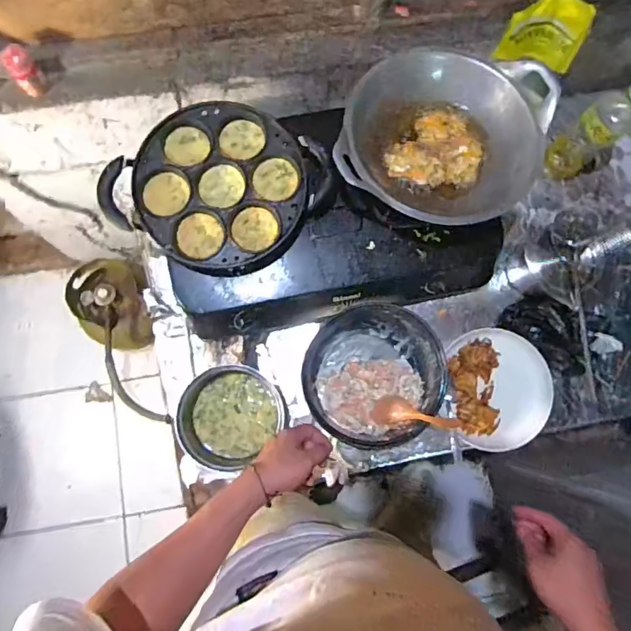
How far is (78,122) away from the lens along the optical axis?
85.2cm

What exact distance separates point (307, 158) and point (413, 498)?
43.21 inches

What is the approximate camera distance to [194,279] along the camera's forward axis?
78.4 cm

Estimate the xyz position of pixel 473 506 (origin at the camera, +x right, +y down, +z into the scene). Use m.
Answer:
(0.511, 0.619, 1.483)

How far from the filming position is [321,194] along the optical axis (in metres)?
0.74

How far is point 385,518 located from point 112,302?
1.04 metres

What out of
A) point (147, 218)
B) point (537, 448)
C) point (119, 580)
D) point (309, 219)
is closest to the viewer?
point (119, 580)

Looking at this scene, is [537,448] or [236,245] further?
[537,448]

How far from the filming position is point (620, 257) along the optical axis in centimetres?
92.8

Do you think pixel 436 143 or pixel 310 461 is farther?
pixel 436 143

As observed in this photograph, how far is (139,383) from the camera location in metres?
1.51

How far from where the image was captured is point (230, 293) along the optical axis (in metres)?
0.79

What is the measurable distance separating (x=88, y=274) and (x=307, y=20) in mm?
878

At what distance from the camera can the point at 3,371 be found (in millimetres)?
1501

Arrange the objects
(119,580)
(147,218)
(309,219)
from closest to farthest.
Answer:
(119,580), (147,218), (309,219)

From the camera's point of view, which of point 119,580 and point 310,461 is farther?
point 310,461

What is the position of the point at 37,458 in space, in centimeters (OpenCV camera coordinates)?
(-91.0, 46.6, 149.9)

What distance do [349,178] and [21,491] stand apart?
1.48 m

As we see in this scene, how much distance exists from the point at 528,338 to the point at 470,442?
0.23m

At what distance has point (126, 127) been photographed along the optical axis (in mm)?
909

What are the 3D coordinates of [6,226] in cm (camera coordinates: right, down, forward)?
(-98.3, -28.5, 146.0)

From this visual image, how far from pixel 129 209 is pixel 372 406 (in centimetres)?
53.3

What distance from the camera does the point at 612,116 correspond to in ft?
2.60
